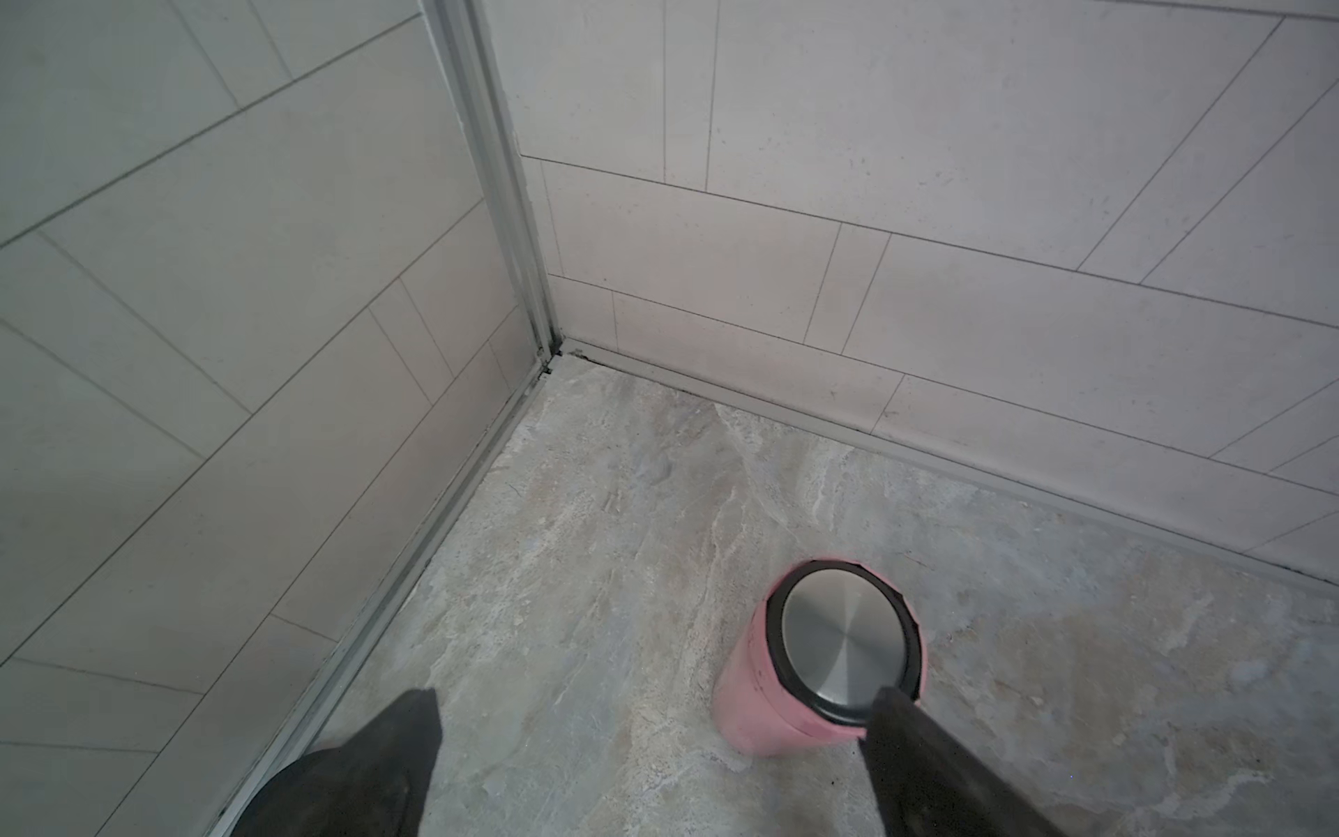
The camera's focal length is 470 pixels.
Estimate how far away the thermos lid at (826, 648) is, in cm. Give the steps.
Actual span ~ 5.9 cm
Endpoints: (778, 674), (905, 606)
Span in the image = sqrt((905 - 778)**2 + (674 - 606)**2) = 144 px
Depth = focal length * actual span / span in the image = 470 * 5.9 / 144 = 19.3 cm
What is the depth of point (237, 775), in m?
0.37
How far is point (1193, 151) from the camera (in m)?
0.26
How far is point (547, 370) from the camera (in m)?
0.57
